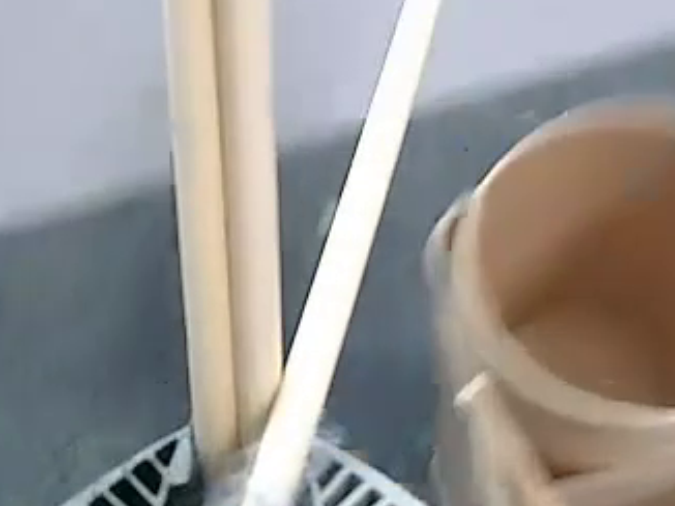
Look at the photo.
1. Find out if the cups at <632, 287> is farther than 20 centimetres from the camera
Yes
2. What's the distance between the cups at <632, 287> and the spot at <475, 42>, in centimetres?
~20.2 centimetres
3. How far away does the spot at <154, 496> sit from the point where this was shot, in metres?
~0.117 metres
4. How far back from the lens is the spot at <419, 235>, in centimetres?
~42.4 centimetres
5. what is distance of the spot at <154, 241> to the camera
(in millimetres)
~435 millimetres
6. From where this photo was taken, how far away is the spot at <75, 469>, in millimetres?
~381 millimetres
